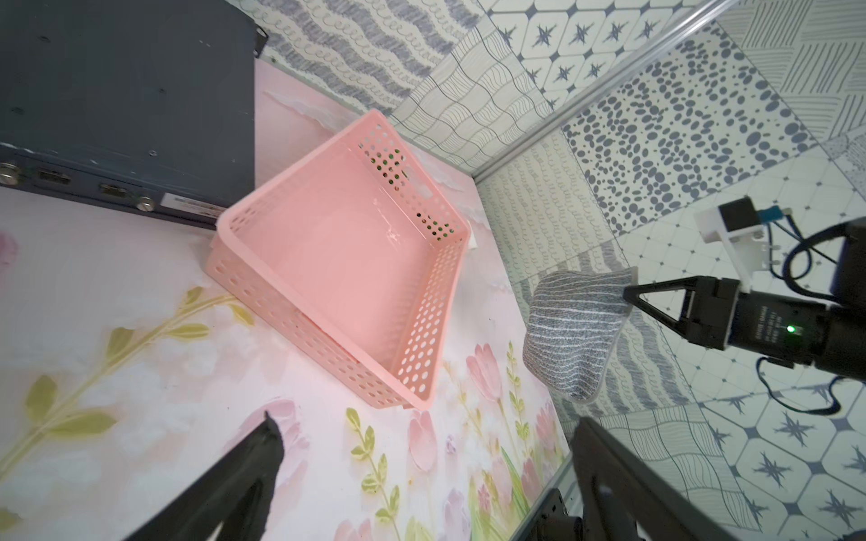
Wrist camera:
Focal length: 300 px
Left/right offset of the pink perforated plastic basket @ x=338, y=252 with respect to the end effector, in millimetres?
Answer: Just about 122 mm to the left.
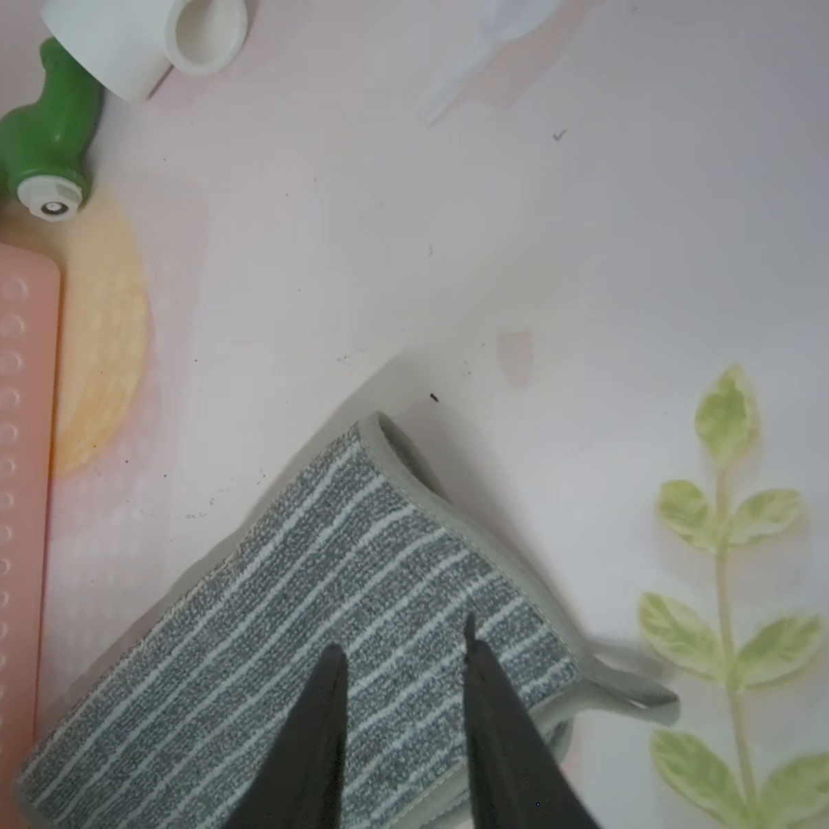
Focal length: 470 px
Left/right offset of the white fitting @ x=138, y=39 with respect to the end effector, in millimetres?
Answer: Just about 98 mm to the left.
